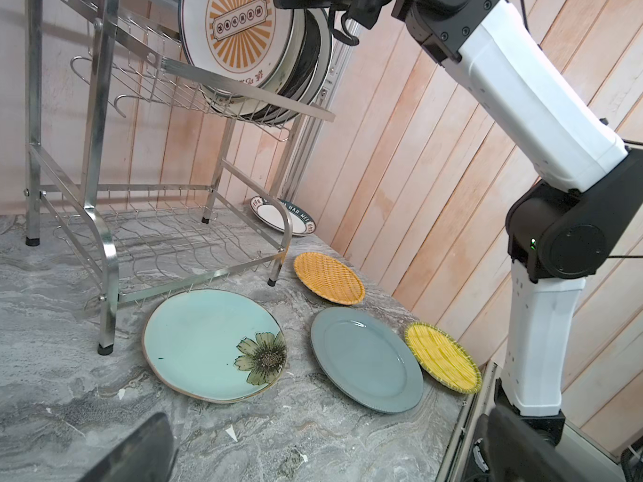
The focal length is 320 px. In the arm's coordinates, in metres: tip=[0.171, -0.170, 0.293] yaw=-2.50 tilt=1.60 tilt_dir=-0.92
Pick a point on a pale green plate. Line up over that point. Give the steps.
Pale green plate: pixel (197, 326)
Going straight down, the gripper lands: below the picture
Offset right in the picture ≈ -0.100 m
Offset up in the picture ≈ 0.308 m
Picture right, in the arm's axes = (cos(yaw), sin(yaw)) = (cos(-2.50), sin(-2.50)) = (-0.801, -0.598)
Picture up, in the arm's axes = (-sin(yaw), cos(yaw)) = (0.598, -0.801)
Move = offset right · picture right + offset up · picture up = -0.100 · (-0.801, -0.598) + 0.308 · (0.598, -0.801) = (0.264, -0.187) m
New position = tip + move = (0.171, -0.170) + (0.264, -0.187) = (0.435, -0.357) m
Distance to move = √(0.264² + (-0.187)²) = 0.324 m
Lined up before moving (within 0.02 m)? 0.324 ≥ 0.02, so no
